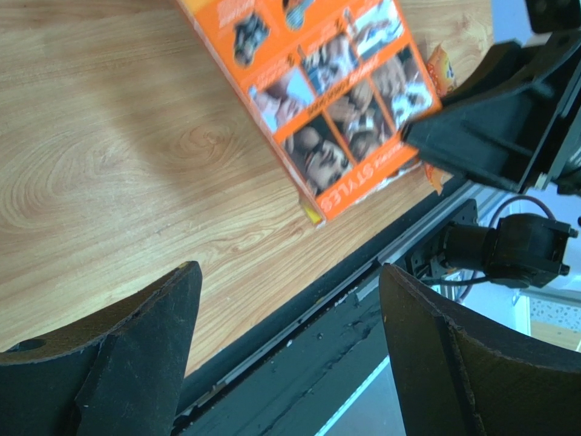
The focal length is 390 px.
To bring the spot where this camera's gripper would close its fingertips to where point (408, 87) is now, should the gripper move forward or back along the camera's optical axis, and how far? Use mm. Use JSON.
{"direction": "forward", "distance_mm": 75}

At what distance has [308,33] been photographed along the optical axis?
196 mm

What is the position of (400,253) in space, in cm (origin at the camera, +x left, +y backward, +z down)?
(-14.1, -50.0, 4.5)

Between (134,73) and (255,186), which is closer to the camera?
(134,73)

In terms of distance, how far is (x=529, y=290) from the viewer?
81.4 centimetres

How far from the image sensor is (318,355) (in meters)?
0.408

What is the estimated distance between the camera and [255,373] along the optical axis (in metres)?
0.355

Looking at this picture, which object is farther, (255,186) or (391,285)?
(255,186)

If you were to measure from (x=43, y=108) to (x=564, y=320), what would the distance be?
2592 mm

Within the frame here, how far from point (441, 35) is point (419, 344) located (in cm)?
53.2

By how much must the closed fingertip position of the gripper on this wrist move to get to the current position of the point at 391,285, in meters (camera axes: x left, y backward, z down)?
(-0.033, 0.020, 0.002)

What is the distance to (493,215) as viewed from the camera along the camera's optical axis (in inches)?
25.28

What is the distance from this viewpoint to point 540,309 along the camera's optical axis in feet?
7.153

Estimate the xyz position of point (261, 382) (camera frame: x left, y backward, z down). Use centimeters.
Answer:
(2.7, -36.0, 15.2)

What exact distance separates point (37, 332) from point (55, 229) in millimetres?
64

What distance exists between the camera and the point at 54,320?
0.242 m

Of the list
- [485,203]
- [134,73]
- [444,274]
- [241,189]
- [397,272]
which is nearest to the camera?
[397,272]

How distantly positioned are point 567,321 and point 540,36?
7.787ft

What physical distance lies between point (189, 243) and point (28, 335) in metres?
0.116

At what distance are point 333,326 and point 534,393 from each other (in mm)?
380

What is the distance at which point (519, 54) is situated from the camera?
0.273 m

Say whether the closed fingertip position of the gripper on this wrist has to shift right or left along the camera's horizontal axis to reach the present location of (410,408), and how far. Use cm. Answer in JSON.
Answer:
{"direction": "right", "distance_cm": 3.4}

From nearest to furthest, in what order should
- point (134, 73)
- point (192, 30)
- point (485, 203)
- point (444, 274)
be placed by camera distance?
point (134, 73) → point (192, 30) → point (444, 274) → point (485, 203)

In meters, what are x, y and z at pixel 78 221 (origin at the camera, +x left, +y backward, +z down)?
(0.133, -0.247, 0.002)

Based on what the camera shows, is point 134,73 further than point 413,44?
Yes

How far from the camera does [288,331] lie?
1.269 feet

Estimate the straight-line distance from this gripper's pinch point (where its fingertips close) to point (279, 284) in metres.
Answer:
0.222
